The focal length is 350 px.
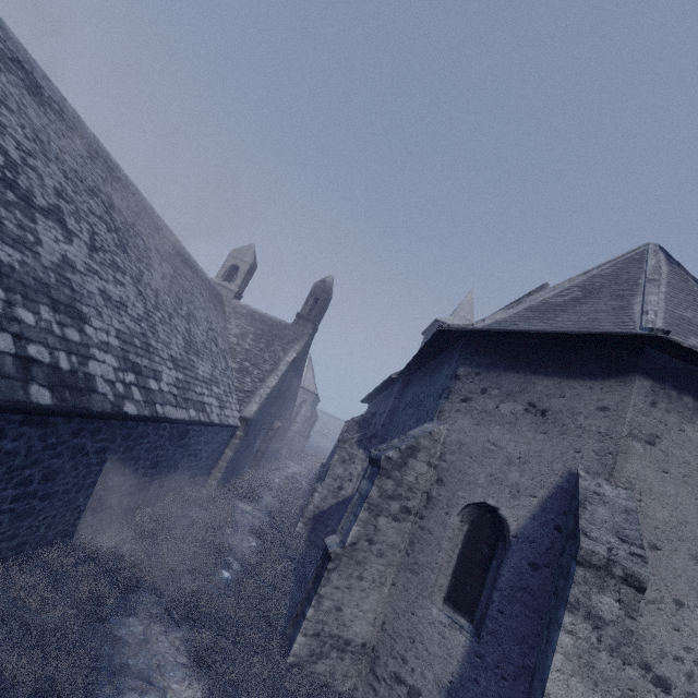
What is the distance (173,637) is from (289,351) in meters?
14.5

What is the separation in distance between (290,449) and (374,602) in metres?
37.4

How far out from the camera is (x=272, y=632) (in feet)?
22.1

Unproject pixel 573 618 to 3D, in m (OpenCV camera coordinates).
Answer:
(2.60, 3.14, 4.05)

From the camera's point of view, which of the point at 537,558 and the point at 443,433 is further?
the point at 443,433

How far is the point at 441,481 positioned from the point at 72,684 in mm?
5977

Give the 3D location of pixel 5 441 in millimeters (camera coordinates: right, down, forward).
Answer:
(-4338, 1166, 4414)

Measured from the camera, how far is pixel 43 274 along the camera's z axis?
5516mm

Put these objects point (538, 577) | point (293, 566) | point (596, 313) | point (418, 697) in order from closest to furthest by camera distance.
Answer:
point (538, 577) → point (418, 697) → point (596, 313) → point (293, 566)

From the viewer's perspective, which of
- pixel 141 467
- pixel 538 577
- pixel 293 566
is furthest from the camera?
pixel 293 566

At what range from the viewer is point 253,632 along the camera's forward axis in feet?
19.9

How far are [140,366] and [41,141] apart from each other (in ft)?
17.3

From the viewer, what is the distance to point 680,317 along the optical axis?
6359 mm

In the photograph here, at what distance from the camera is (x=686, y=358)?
541 cm

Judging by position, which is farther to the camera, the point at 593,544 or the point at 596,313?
the point at 596,313

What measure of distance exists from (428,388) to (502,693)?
20.2 ft

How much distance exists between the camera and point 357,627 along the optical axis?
249 inches

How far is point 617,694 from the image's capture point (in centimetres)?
368

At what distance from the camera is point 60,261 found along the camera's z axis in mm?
6152

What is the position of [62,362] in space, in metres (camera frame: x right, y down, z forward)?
(-4.25, 0.20, 5.18)

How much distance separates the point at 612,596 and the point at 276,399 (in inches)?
642

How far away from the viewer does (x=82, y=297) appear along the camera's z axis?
6.36 m
